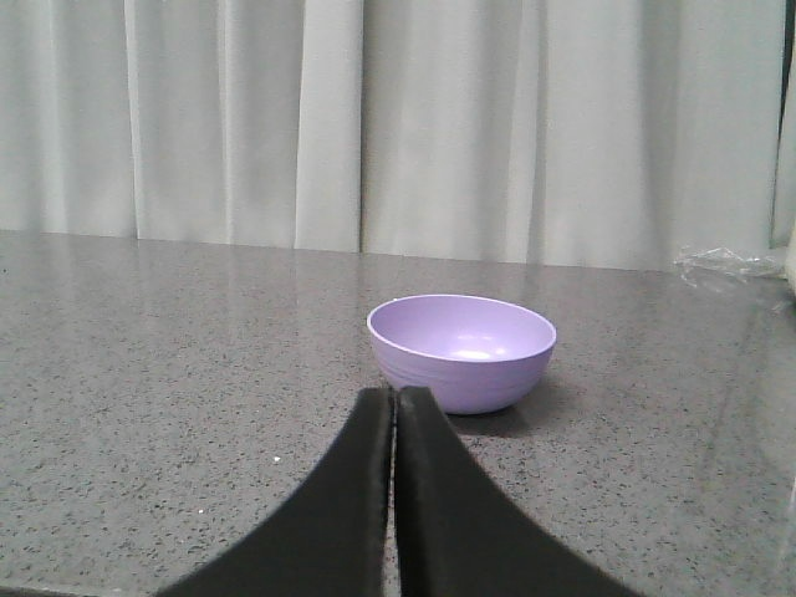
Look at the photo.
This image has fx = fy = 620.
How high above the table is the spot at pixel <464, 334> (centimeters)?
The spot at pixel <464, 334> is 3.2 cm above the table.

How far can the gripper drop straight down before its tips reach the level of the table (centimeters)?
The tool tip's height over the table is 14.5 cm.

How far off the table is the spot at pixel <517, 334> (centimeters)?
The spot at pixel <517, 334> is 4.1 cm above the table.

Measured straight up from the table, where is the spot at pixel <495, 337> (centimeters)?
Measured up from the table, the spot at pixel <495, 337> is at 3.3 cm.

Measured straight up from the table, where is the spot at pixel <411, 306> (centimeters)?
Measured up from the table, the spot at pixel <411, 306> is at 5.3 cm.

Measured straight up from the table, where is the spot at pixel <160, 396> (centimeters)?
Relative to the table, the height of the spot at pixel <160, 396> is 0.0 cm.

